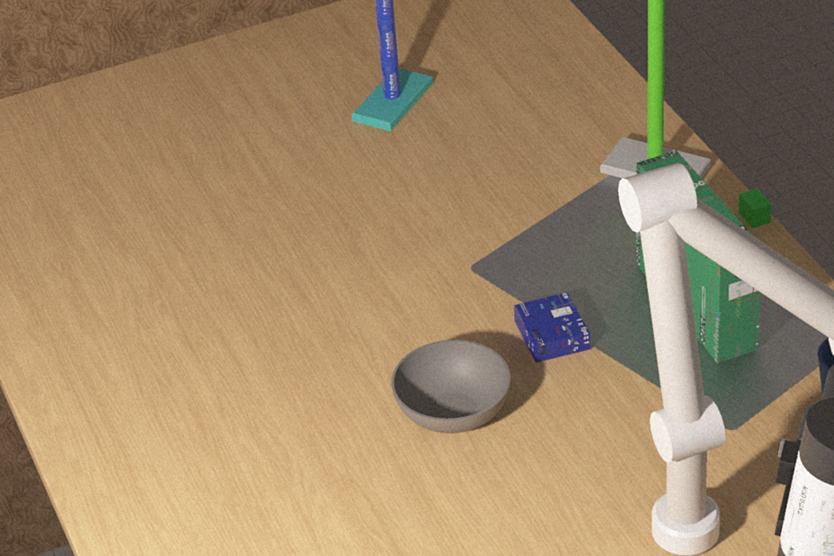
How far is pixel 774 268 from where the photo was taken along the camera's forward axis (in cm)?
224.2

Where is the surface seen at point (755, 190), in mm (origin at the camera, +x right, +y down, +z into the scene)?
(435, -112, 2852)

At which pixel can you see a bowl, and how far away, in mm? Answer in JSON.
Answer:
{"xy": [451, 385], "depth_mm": 2640}

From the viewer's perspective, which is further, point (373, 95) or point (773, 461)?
point (373, 95)

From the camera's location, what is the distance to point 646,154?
2952 millimetres

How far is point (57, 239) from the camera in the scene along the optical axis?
2.92 m

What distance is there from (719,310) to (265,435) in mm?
552

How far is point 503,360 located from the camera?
2600 mm

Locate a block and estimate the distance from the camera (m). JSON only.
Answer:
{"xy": [754, 208], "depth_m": 2.824}

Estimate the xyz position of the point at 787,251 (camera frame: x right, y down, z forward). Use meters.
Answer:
(0.468, -0.033, 2.801)

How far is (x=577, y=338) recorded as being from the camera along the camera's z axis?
104.84 inches

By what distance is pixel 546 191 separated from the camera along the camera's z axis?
2.93 meters

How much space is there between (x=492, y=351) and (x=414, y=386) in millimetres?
101

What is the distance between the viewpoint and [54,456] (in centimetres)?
259.9

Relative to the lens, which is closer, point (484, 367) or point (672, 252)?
point (672, 252)

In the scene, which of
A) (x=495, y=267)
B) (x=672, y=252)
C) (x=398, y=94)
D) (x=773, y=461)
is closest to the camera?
(x=672, y=252)

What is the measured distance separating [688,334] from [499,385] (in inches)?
15.08

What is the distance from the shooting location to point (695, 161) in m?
2.93

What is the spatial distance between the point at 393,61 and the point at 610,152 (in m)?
0.33
